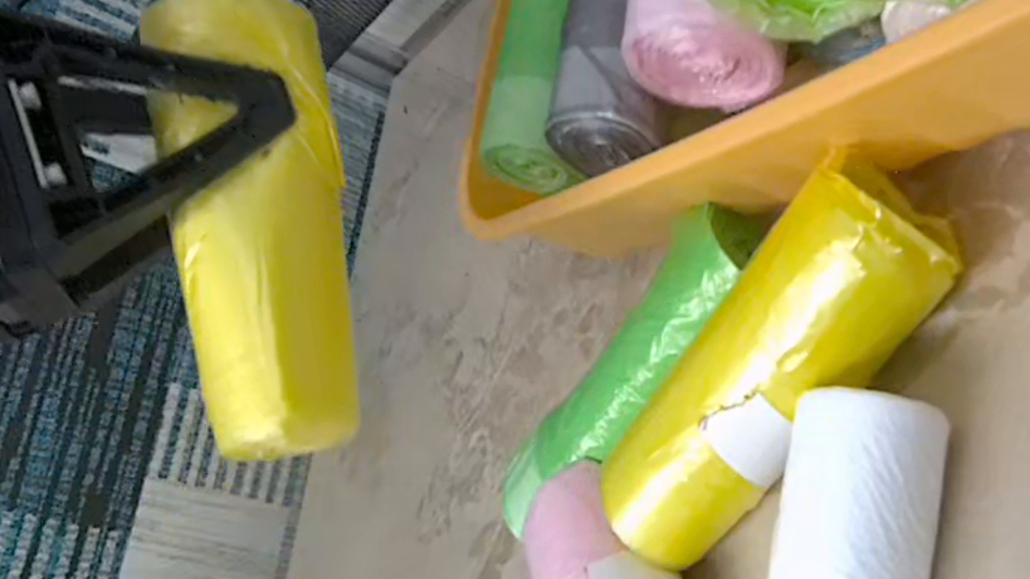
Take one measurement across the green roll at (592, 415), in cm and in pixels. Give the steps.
Physical size ≈ 14.1 cm
Edge pixels: (513, 532), (733, 212)
Size in pixels = √((733 - 513)² + (532 - 212)²) = 388 px
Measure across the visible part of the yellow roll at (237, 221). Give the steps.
Physical size ≈ 4.9 cm
Edge pixels: (172, 232), (340, 206)
Size in pixels = √((340 - 172)² + (232 - 206)²) = 170 px
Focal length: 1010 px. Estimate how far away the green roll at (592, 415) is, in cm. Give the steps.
Depth = focal length · physical size / size in pixels = 1010 · 14.1 / 388 = 36.7 cm
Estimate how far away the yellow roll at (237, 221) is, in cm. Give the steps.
Depth = focal length · physical size / size in pixels = 1010 · 4.9 / 170 = 29.1 cm
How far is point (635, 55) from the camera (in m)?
0.327
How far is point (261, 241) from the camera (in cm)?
30.3
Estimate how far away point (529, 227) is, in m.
0.385
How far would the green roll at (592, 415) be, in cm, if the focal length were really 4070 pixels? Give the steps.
Depth = focal length · physical size / size in pixels = 4070 · 14.1 / 388 = 147.9 cm
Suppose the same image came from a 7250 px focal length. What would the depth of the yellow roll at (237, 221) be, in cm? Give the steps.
Depth = focal length · physical size / size in pixels = 7250 · 4.9 / 170 = 209.0 cm
